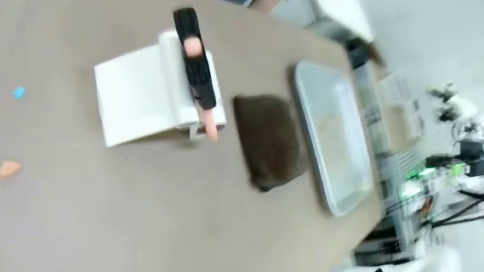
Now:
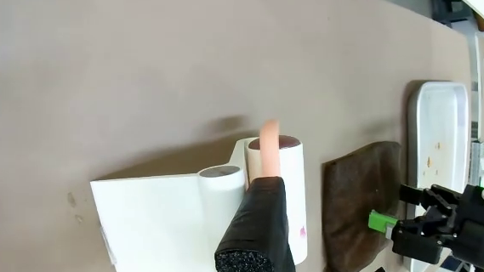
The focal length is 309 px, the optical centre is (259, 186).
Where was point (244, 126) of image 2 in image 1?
hidden
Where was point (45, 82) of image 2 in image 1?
[75, 18]
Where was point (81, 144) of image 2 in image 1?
[91, 49]
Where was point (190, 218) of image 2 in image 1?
[154, 66]
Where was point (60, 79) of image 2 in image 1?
[83, 18]
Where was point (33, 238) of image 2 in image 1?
[54, 90]
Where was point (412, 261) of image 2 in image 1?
[331, 194]
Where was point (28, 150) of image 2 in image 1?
[62, 45]
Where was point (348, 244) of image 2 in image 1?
[263, 155]
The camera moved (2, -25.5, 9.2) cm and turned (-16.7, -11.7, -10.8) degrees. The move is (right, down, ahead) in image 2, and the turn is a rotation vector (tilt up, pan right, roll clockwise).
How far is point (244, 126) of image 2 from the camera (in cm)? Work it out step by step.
Same point in image 1: hidden, so can't triangulate
Depth ~ 26.4 cm
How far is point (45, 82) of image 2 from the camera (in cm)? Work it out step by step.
Same point in image 1: (75, 18)
Lens distortion: too large to triangulate
Depth ~ 16.0 cm
